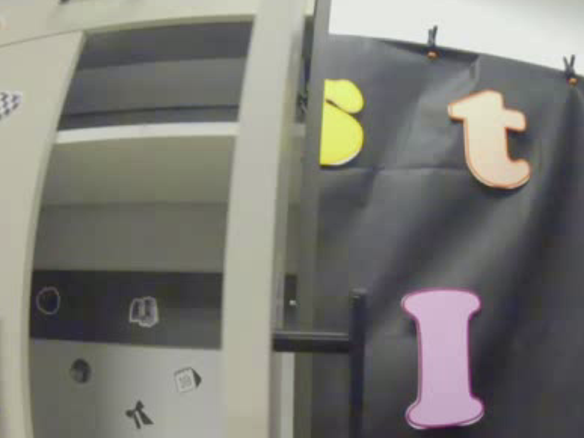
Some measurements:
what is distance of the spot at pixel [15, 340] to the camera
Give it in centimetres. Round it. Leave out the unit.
37

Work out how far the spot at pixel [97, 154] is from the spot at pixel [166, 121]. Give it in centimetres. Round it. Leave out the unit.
15

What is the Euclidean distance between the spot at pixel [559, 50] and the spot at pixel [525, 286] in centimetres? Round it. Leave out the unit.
72

